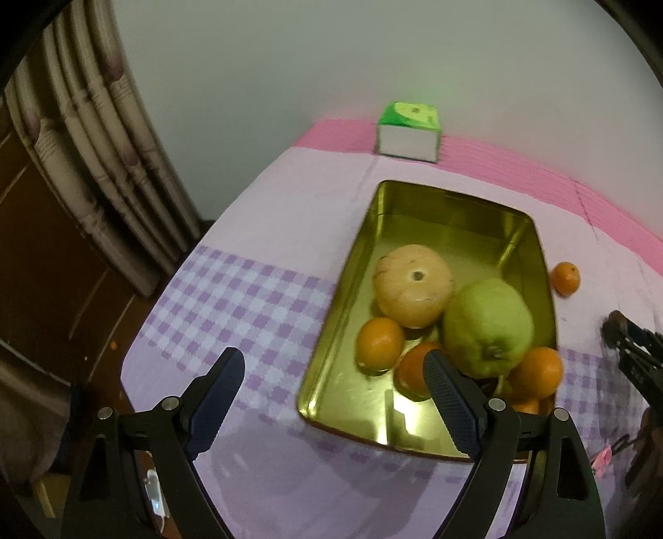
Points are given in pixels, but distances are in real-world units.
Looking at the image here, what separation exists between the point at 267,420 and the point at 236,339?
3.08 inches

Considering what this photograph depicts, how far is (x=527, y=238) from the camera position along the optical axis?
208 millimetres

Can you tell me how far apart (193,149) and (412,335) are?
0.861m

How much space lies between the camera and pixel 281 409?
178 mm

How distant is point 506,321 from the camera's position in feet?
0.379

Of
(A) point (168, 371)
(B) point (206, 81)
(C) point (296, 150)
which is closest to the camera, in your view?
(A) point (168, 371)

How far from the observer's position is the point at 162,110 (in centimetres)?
55.3

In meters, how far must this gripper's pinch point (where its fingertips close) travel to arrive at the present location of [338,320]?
0.071

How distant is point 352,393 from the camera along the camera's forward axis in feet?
0.592

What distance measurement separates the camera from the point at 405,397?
0.174 m

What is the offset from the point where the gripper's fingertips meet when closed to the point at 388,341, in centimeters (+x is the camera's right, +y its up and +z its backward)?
(3.9, -0.7, -3.9)

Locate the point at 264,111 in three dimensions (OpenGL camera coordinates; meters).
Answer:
(-0.163, 0.407, -0.500)

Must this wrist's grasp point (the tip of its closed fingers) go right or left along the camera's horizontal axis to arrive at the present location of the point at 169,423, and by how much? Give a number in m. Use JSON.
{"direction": "left", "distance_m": 0.049}

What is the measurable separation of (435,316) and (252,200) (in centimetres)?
28.0

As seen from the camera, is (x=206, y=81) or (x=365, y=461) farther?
(x=206, y=81)

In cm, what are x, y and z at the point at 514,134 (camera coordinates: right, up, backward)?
(34.7, 27.6, -33.0)

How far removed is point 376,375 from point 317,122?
1.727 ft

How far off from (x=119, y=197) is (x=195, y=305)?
0.757m

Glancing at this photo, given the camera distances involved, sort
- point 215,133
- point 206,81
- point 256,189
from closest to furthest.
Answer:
1. point 256,189
2. point 206,81
3. point 215,133

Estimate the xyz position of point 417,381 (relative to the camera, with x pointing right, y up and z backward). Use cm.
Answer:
(5.6, -6.6, -15.2)

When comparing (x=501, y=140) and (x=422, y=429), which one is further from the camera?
(x=501, y=140)

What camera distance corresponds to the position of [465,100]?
32.9cm

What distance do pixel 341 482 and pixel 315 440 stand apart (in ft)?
0.129

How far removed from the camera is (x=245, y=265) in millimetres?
261

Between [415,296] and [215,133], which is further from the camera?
[215,133]

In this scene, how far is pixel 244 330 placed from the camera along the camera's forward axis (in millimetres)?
220

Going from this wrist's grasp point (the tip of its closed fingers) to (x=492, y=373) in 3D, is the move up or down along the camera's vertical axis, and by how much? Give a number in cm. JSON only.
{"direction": "down", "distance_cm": 2.0}
